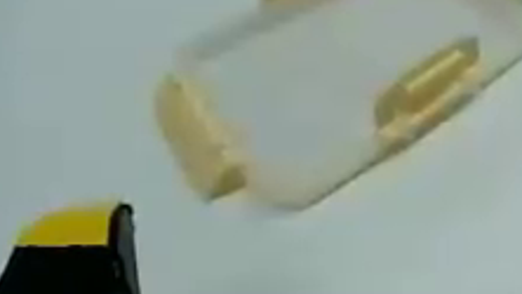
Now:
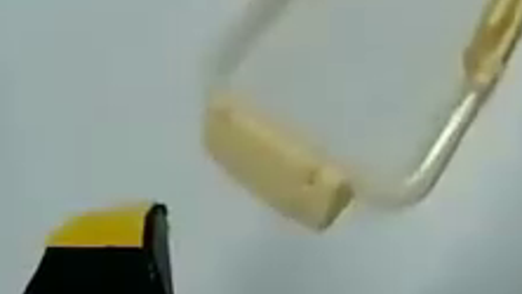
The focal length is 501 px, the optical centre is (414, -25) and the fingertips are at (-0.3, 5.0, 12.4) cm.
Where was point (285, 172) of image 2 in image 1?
[200, 144]
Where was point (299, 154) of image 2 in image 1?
[218, 135]
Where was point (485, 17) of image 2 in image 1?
[404, 81]
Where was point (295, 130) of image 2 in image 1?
[228, 120]
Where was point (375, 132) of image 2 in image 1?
[288, 146]
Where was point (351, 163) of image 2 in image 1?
[255, 160]
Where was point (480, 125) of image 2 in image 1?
[381, 171]
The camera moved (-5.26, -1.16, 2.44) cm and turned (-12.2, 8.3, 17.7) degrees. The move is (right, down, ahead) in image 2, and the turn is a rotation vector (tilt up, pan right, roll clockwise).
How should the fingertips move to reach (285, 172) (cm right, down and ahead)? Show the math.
Match in image 1: (200, 144)
Lens distortion: too large to triangulate
Depth by eye ≈ 17.5 cm
Right of the camera ≈ -4.9 cm
Down from the camera ≈ 7.5 cm
From the fingertips = (right, down, depth) - fingertips = (-4.9, 7.5, 17.5) - (-0.3, 5.0, 12.4) = (-4.6, 2.5, 5.1) cm
Would closing now pinch that exact spot? no
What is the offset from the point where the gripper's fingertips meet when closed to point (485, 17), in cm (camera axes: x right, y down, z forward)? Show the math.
Match in image 1: (404, 81)
Lens distortion: small
Without the rotation = (404, 81) rotated by (12.2, -8.3, -17.7) degrees = (349, -16)
Shift in x = 349 - 485 = -136 px
Pixels from centre = 349 - 414 = -65 px
Depth = (focal length · move right - pixels from centre · move ahead) / shift = (501 · (-5.26) - (-65) · 2.44) / (-136) = (-2635.26 - (-158.6)) / (-136) = -2476.66 / (-136) = 18.2 cm
Right of the camera = (x - centre x) · depth / focal length = (485 - 414) · 18.2 / 501 = 2.6 cm
Down from the camera = (y - centre y) · depth / focal length = (17 - (-25)) · 18.2 / 501 = 1.5 cm
From the fingertips = (right, down, depth) - fingertips = (2.6, 1.5, 18.2) - (-0.3, 5.0, 12.4) = (2.9, -3.5, 5.8) cm
Would closing now pinch that exact spot? no
